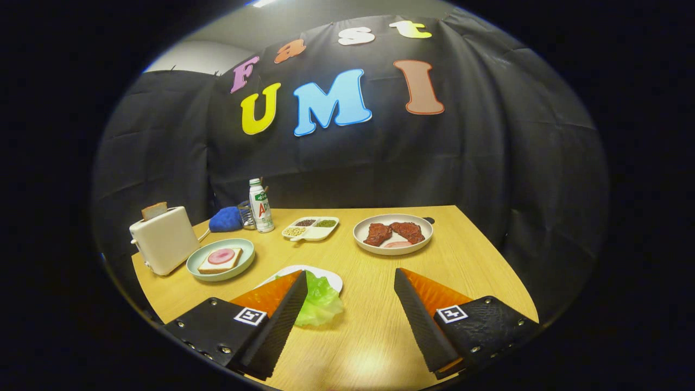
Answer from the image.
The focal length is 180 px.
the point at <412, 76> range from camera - 47 cm
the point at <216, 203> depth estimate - 92 cm
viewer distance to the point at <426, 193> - 62 cm
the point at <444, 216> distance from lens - 54 cm
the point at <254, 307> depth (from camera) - 7 cm
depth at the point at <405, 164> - 62 cm
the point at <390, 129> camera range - 59 cm
